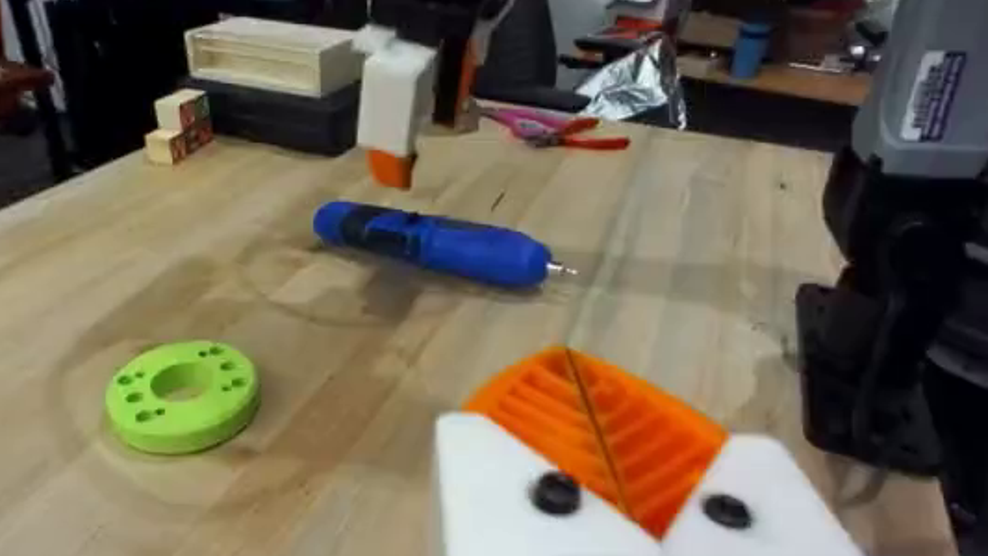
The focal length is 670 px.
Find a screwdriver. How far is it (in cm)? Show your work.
Location: (486, 254)
Edge pixels: (313, 221), (575, 270)
Span in the image = sqrt((575 - 313)^2 + (270 - 221)^2) = 267 px
Physical span: about 23.0 cm
Distance = focal length * physical span / span in the image = 670 * 23.0 / 267 = 57.7 cm
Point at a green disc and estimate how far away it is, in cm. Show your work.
Location: (180, 395)
Edge pixels: (106, 397), (256, 397)
Span in the image = 256 - 106 = 150 px
Physical span: about 8.7 cm
Distance = focal length * physical span / span in the image = 670 * 8.7 / 150 = 38.9 cm
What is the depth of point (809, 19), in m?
1.705
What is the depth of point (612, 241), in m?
0.624
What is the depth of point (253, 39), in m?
0.786
